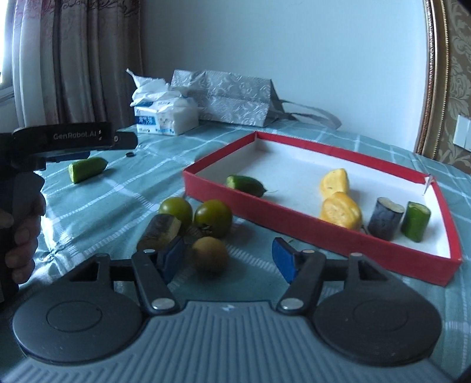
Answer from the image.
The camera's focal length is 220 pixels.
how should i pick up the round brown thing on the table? gently, gripping it around its sides
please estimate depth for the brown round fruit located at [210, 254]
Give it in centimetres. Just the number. 15.7
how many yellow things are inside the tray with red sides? two
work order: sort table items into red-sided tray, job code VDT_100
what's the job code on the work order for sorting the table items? the job code is VDT_100.
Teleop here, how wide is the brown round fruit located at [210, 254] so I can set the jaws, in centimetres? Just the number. 2.9
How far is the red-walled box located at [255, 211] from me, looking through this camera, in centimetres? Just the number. 20.3
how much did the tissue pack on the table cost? can't tell from the photo
